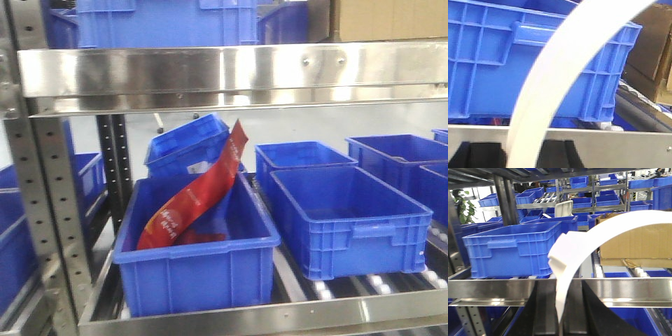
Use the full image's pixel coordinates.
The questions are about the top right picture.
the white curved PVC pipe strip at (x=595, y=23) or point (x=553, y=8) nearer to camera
The white curved PVC pipe strip at (x=595, y=23)
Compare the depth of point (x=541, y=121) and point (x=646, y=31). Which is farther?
Point (x=646, y=31)
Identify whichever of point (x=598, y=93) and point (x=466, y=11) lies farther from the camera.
Point (x=598, y=93)
